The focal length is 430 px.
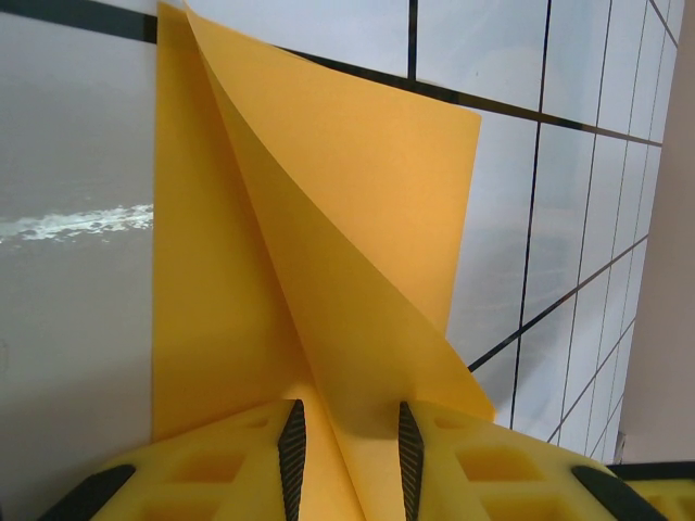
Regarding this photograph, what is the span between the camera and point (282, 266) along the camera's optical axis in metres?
0.09

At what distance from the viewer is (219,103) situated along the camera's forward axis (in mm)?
73

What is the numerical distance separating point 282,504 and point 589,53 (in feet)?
0.85

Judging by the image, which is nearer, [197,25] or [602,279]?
[197,25]

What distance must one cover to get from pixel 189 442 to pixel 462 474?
0.142 feet

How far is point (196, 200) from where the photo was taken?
0.07m

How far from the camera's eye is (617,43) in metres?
0.27

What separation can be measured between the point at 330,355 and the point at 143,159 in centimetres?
5.3

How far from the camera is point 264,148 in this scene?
7.7cm

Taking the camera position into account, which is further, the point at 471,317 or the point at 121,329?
the point at 471,317

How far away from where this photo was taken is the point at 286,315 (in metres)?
0.09

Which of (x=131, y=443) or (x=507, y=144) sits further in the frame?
(x=507, y=144)

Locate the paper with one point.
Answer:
(326, 217)

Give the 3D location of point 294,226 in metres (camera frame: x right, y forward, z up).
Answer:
(-0.010, 0.082, 0.007)

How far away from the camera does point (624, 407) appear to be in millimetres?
615

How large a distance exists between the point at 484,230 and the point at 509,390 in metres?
0.09

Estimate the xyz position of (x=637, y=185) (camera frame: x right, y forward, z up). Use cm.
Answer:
(27.1, 39.3, 7.2)

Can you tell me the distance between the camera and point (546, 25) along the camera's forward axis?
0.18 m
